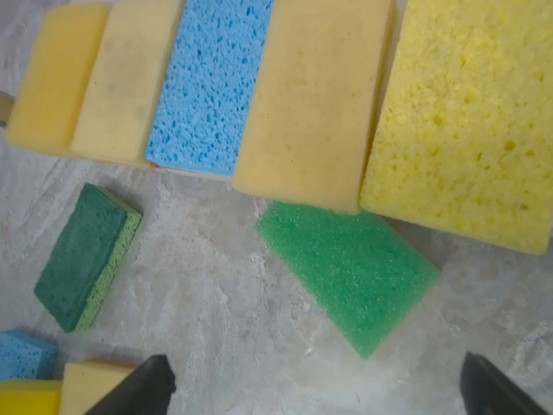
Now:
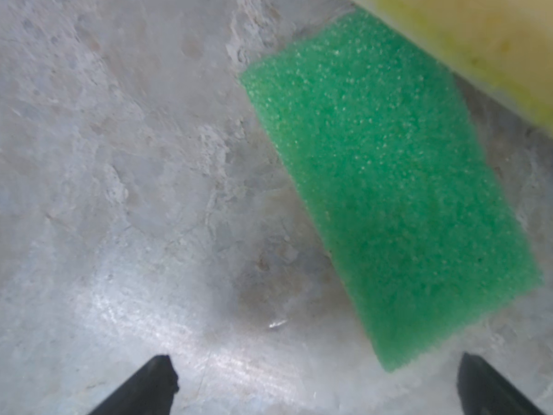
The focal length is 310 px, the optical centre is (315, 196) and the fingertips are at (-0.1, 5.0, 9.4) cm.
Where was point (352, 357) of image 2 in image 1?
[358, 363]
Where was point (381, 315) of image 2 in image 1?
[349, 324]
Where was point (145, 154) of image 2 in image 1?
[231, 277]
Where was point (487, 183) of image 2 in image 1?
[381, 230]
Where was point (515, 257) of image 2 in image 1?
[415, 265]
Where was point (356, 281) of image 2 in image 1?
[330, 308]
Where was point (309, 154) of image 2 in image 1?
[290, 249]
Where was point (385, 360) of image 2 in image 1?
[361, 353]
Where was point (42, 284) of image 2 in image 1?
[201, 356]
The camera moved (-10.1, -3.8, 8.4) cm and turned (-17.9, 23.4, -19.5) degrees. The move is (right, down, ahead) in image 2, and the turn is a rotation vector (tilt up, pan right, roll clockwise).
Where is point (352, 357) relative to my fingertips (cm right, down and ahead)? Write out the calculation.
Match in image 1: (358, 363)
Lens distortion: small
With the camera's turn undone = (358, 363) rotated by (17.9, -23.4, 19.5) degrees = (192, 243)
Shift in x = 192 - 352 = -160 px
Pixels from centre = 192 - 315 = -123 px
Depth = (focal length · move right - pixels from centre · move ahead) / shift = (310 · (-10.1) - (-123) · 8.4) / (-160) = (-3131 - (-1033.2)) / (-160) = -2097.8 / (-160) = 13.1 cm
Right of the camera ≈ 1.6 cm
Down from the camera ≈ 6.4 cm
From the fingertips = (right, down, depth) - fingertips = (1.6, 6.4, 13.1) - (-0.1, 5.0, 9.4) = (1.7, 1.4, 3.7) cm
Is that point where the fingertips would close? no
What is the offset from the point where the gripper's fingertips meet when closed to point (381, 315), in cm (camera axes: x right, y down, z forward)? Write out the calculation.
Match in image 1: (349, 324)
Lens distortion: small
With the camera's turn undone = (349, 324) rotated by (17.9, -23.4, 19.5) degrees = (194, 208)
Shift in x = 194 - 381 = -187 px
Pixels from centre = 194 - 315 = -121 px
Depth = (focal length · move right - pixels from centre · move ahead) / shift = (310 · (-10.1) - (-121) · 8.4) / (-187) = (-3131 - (-1016.4)) / (-187) = -2114.6 / (-187) = 11.3 cm
Right of the camera ≈ 2.4 cm
Down from the camera ≈ 4.1 cm
From the fingertips = (right, down, depth) - fingertips = (2.4, 4.1, 11.3) - (-0.1, 5.0, 9.4) = (2.5, -0.9, 1.9) cm
Is that point where the fingertips would close? no
